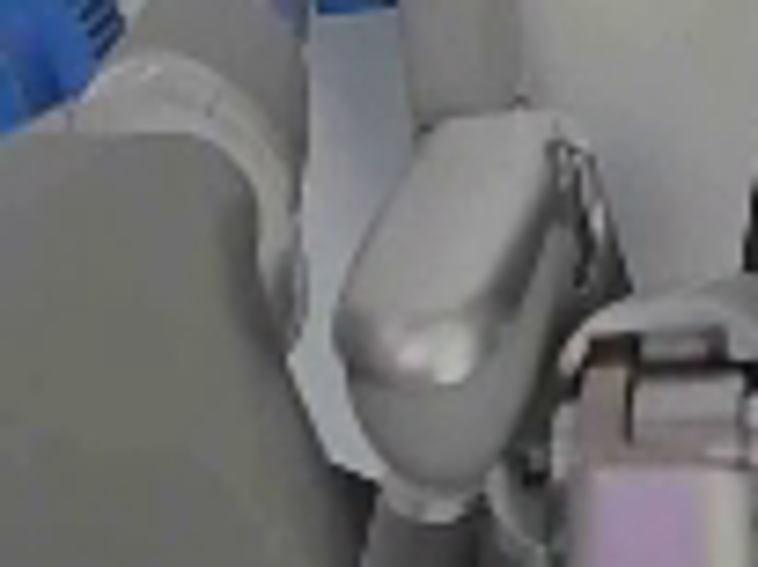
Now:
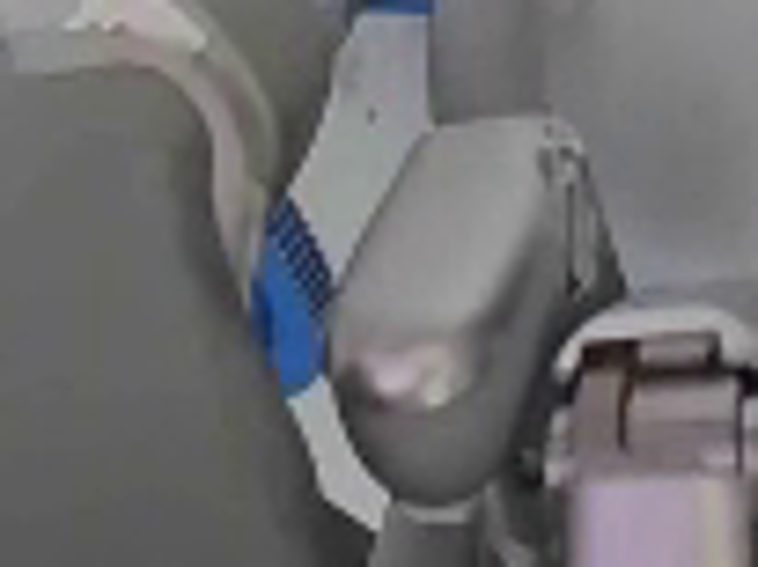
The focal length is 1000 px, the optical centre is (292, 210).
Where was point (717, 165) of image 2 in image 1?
out of view
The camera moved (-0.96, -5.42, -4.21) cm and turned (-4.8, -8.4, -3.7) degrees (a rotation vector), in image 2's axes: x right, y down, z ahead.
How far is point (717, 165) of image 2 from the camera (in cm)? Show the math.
Same point in image 1: out of view, so can't triangulate
Estimated depth ~ 13.8 cm
